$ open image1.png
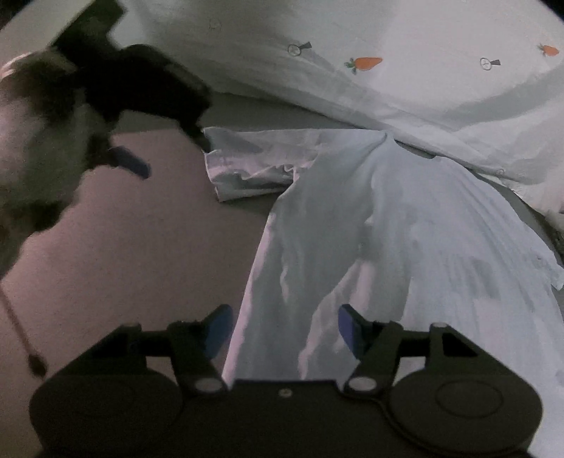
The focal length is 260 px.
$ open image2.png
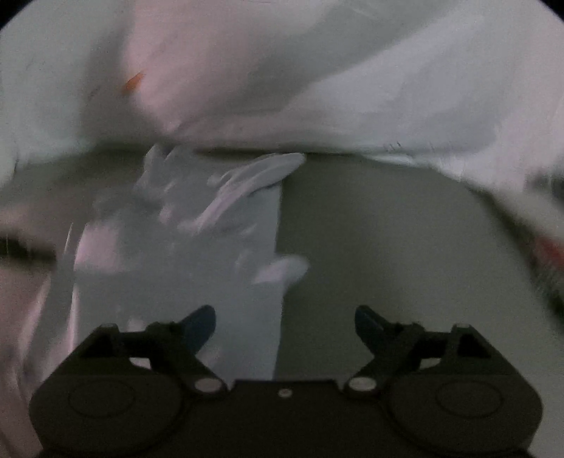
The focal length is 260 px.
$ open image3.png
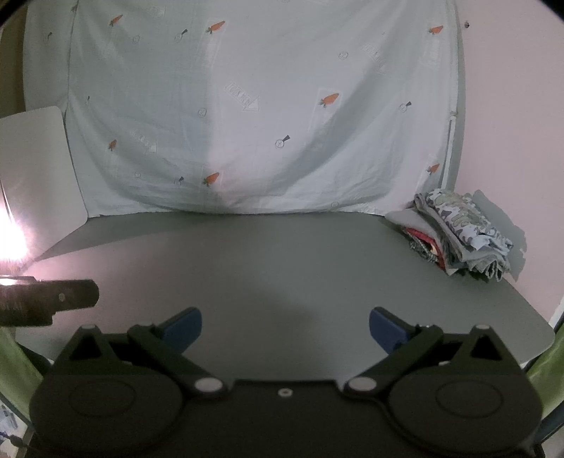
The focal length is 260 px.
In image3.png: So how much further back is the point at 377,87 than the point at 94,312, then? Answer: 11.3in.
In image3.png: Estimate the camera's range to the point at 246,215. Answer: 37.6in.
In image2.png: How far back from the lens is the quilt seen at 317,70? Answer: 11.9in.
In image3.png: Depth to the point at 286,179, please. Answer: 35.5in.
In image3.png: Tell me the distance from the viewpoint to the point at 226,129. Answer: 32.5in.
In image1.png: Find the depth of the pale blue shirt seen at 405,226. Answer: 11.9in.
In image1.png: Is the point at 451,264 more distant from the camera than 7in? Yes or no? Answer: Yes.
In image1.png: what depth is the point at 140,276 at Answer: 7.6in.
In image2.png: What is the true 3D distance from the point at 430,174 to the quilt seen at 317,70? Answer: 11.8in.
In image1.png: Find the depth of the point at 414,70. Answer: 15.4in.
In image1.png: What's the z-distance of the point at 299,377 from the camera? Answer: 6.5in.
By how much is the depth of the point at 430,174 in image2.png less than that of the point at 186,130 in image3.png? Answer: 15.2in.
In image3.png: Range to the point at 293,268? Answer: 25.8in.
